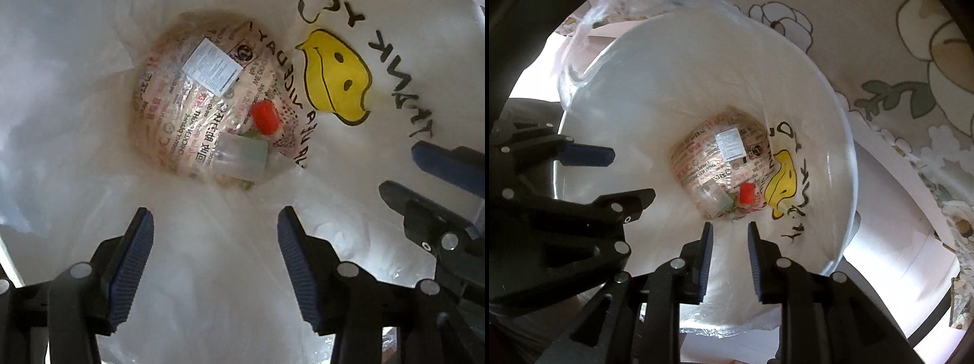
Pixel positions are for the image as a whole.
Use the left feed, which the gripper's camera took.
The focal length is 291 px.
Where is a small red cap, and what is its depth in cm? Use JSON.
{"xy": [265, 118], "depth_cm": 36.0}
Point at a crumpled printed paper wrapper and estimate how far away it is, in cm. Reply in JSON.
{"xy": [187, 94], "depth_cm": 35.0}
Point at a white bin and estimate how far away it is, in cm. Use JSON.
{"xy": [452, 27], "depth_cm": 10.4}
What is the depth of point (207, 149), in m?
0.371
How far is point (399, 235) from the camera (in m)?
0.162
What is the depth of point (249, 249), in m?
0.240
